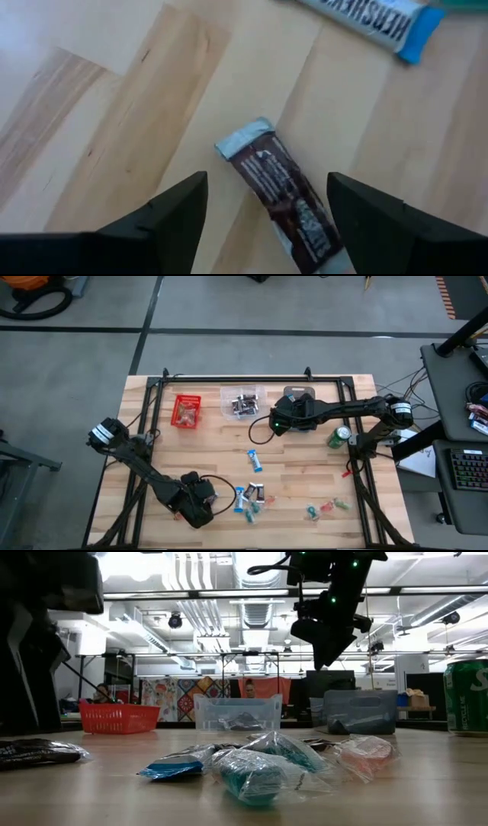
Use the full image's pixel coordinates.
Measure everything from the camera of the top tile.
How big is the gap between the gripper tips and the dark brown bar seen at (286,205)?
1.8 centimetres.
